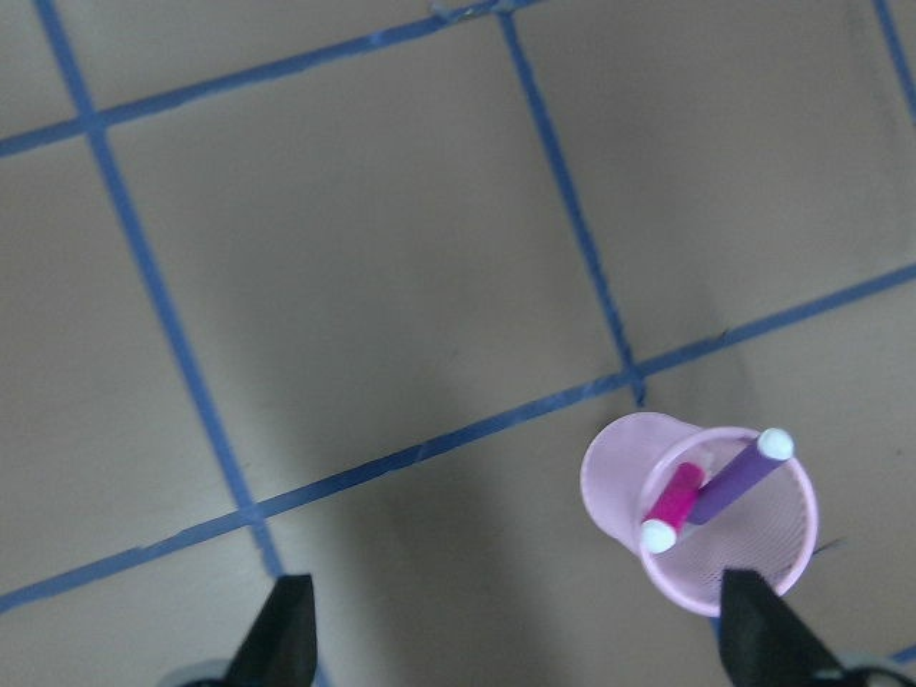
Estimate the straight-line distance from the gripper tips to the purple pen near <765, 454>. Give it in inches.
6.6
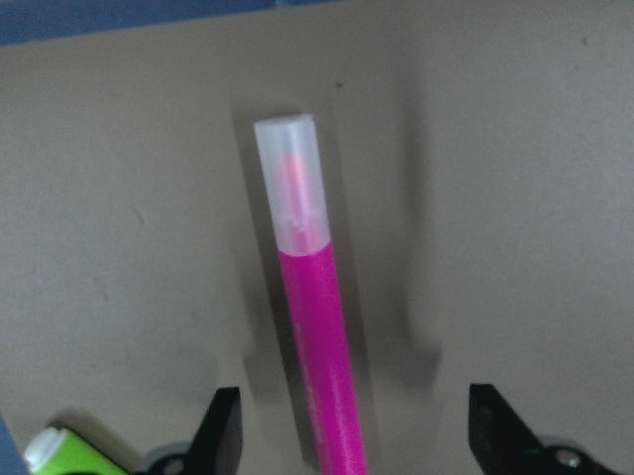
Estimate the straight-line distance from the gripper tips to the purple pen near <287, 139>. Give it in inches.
3.8
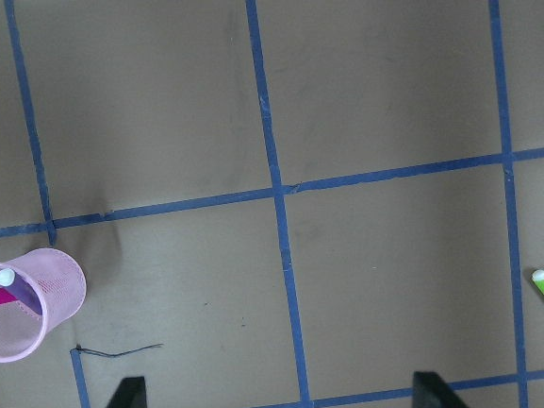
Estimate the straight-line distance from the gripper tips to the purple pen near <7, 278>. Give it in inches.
11.2
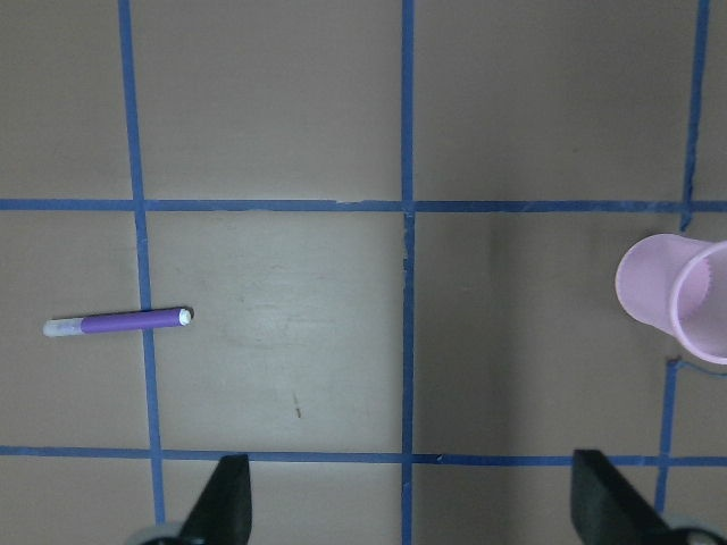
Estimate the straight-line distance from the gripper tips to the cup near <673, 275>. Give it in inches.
11.9
